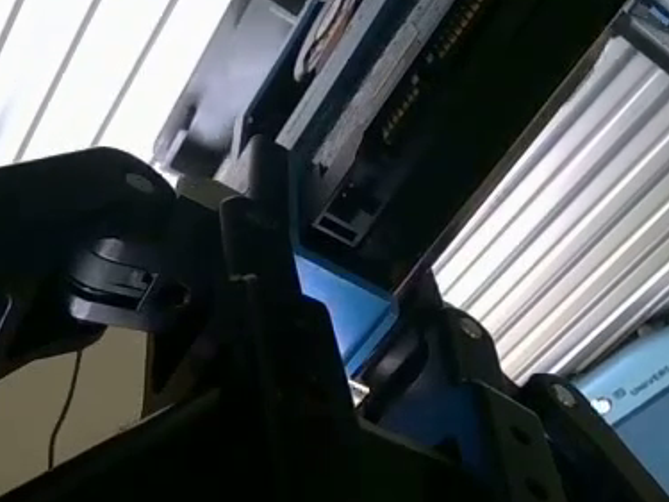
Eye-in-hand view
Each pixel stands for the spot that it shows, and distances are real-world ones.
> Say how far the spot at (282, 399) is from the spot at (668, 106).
Approximately 18.4 inches.
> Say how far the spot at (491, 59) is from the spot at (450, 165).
Approximately 0.8 inches.
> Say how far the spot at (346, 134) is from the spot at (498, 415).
Approximately 2.5 inches.
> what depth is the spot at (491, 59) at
Approximately 5.0 inches.
